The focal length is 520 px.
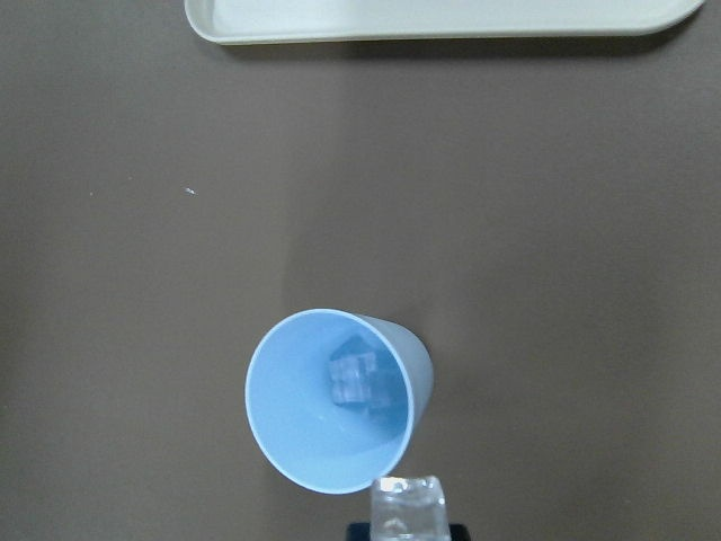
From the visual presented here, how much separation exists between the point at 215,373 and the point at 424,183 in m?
0.17

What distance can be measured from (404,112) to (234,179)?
0.379 feet

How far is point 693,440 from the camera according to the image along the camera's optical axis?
0.758 ft

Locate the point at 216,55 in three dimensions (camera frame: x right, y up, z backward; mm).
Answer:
(-95, 139, -340)

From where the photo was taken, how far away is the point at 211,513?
1.050ft

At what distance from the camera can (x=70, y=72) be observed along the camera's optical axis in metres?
0.39

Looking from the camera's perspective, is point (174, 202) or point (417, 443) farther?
point (174, 202)

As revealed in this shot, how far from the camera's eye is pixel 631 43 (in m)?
0.25

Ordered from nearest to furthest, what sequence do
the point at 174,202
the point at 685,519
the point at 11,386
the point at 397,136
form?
the point at 685,519 < the point at 397,136 < the point at 174,202 < the point at 11,386

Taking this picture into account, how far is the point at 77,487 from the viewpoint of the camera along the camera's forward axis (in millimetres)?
361

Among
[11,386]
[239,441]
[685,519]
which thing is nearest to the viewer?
[685,519]

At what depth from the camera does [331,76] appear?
30.8 cm

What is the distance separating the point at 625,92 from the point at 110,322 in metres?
0.34

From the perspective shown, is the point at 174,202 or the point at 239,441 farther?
the point at 174,202

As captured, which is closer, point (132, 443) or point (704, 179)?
point (704, 179)

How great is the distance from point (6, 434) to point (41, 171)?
0.20 metres

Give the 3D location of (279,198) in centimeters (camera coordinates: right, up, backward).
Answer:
(-5.0, 4.2, -31.6)

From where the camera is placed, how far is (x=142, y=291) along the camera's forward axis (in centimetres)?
35.0

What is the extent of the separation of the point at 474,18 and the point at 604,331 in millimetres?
174

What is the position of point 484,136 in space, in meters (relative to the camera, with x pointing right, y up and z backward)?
(0.065, 0.069, -0.273)

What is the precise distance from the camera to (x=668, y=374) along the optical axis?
0.776 ft

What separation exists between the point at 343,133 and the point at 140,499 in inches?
10.59

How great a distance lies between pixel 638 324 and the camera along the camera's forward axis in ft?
0.80
